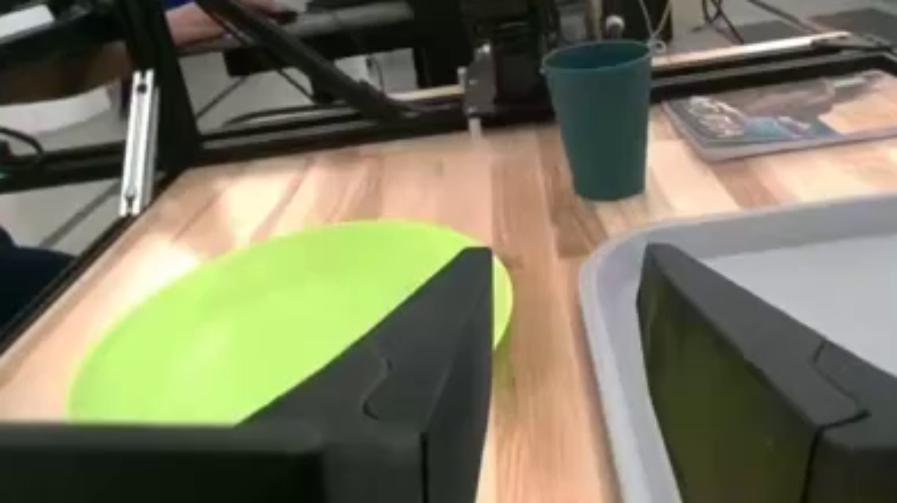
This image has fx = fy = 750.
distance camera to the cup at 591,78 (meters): 0.50
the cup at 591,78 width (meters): 0.06
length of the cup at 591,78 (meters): 0.12
